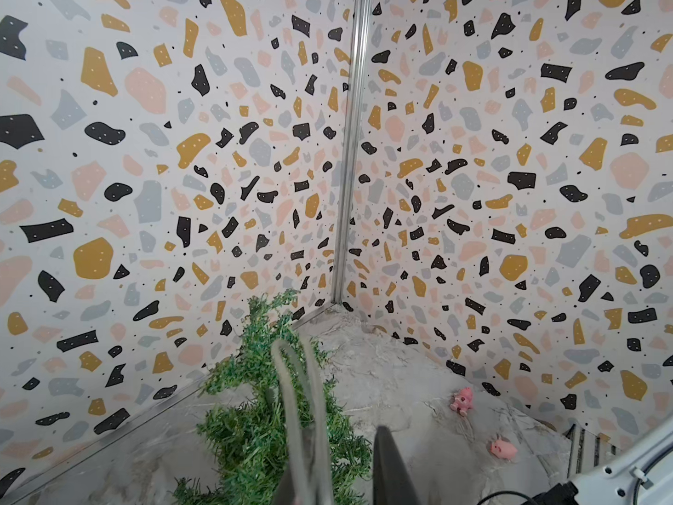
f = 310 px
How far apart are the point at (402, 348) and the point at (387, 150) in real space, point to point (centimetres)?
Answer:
around 52.5 centimetres
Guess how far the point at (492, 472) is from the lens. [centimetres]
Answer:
around 58.9 centimetres
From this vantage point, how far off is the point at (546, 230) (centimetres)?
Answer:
around 66.3 centimetres
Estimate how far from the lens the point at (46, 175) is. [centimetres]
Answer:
around 44.8 centimetres
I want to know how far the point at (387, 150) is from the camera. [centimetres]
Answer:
around 85.0 centimetres
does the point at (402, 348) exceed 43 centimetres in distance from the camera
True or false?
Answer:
true
